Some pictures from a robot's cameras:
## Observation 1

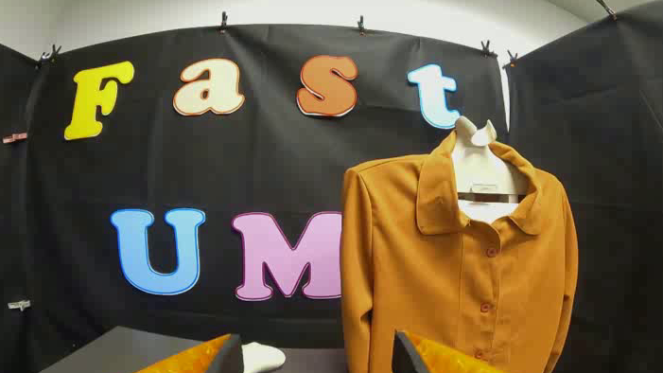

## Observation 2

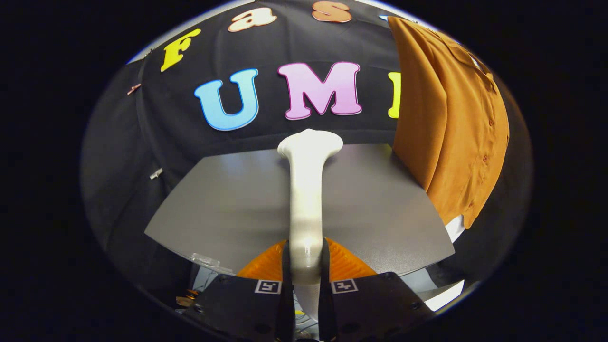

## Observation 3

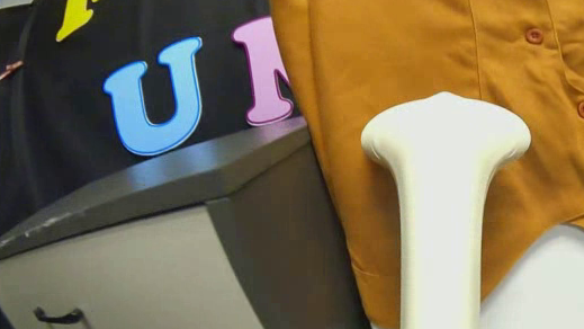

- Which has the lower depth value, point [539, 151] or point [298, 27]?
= point [539, 151]
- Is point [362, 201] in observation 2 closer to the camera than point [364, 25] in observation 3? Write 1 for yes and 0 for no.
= 1
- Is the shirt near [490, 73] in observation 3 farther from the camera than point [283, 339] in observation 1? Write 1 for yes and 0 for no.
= 0
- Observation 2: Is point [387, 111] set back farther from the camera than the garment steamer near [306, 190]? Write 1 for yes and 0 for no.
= 1
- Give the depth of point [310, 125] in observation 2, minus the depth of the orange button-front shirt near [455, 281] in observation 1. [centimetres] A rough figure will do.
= 28
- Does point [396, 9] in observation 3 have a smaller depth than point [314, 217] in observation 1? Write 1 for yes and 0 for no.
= 1
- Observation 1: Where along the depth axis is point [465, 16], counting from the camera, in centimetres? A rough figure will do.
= 117
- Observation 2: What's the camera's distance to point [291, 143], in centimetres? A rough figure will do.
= 25
